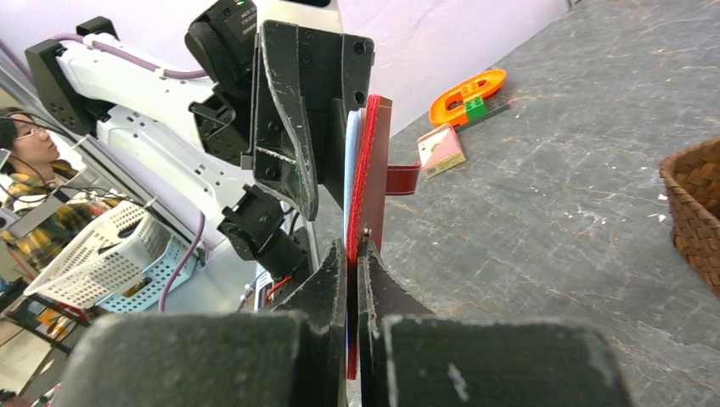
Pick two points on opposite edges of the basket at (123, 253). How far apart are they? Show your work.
Real span ~ 25.3 cm
Opposite edges: (78, 308), (160, 222)
Span in pixels = sqrt((160 - 78)**2 + (308 - 222)**2) = 119 px
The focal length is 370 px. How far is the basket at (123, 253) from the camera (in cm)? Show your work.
Depth = focal length * real span / span in pixels = 370 * 25.3 / 119 = 78.7 cm
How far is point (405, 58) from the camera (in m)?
0.781
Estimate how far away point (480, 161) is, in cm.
52.7
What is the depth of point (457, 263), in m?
0.409
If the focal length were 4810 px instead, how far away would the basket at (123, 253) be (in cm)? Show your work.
Depth = focal length * real span / span in pixels = 4810 * 25.3 / 119 = 1022.6 cm
